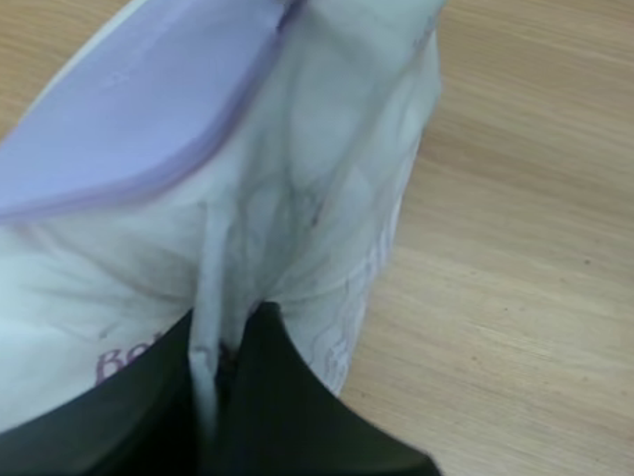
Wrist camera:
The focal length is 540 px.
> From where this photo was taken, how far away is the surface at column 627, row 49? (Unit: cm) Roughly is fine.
30
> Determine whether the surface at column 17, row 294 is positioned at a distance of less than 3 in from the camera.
No
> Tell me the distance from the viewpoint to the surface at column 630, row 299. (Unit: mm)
227
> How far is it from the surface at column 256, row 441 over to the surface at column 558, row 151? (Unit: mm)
239
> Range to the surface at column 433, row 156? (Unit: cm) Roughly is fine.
25
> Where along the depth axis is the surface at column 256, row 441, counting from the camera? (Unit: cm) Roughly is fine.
6
